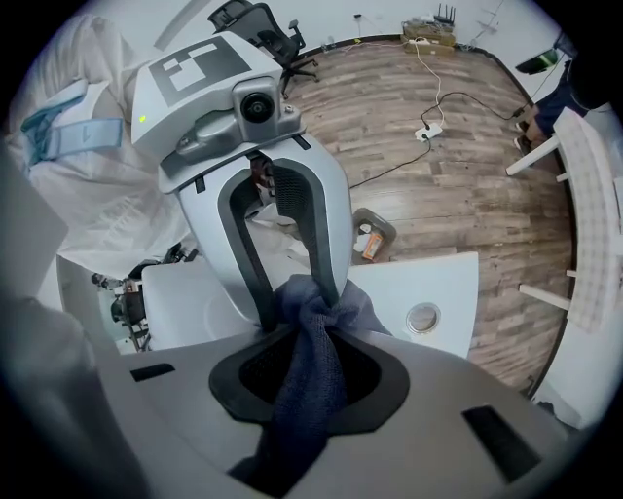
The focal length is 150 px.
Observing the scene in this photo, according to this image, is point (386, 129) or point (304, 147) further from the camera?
point (386, 129)

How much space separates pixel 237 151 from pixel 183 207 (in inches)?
2.21

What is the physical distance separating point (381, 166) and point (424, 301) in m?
1.022

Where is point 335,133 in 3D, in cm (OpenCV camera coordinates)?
(19.2, -97.6, 100.3)

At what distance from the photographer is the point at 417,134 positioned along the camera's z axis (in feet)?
2.551

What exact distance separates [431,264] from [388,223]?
0.605m

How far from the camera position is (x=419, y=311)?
0.770 ft

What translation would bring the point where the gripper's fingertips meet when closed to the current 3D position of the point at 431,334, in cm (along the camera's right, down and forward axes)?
(24.4, 11.0, 11.4)

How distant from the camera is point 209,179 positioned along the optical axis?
0.278 feet

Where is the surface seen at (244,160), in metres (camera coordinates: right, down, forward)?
(-0.047, -0.065, 0.089)

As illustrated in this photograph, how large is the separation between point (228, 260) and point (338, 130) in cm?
137.8

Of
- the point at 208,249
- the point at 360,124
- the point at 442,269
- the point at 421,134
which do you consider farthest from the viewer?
the point at 360,124

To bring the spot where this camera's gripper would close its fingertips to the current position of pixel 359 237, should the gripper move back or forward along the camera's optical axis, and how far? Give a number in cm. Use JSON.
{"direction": "forward", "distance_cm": 86.9}

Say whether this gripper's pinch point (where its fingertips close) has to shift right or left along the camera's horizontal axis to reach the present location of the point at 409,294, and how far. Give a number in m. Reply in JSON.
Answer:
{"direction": "right", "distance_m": 0.190}

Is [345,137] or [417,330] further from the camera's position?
[345,137]

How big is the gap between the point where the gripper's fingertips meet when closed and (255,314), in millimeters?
37

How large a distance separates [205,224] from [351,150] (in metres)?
1.225

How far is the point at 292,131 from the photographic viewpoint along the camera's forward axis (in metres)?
0.093

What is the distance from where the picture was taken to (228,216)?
0.291 ft

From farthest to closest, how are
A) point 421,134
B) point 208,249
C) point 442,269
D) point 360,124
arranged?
point 360,124 → point 421,134 → point 442,269 → point 208,249

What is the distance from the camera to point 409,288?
0.794 ft

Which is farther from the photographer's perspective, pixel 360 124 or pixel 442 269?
pixel 360 124

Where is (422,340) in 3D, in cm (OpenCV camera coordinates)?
(22.2, 17.6, 22.7)

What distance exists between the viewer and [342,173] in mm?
98

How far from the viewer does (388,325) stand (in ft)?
0.827

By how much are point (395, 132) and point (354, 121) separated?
1.112 feet

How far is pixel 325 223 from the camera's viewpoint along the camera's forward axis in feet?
0.312
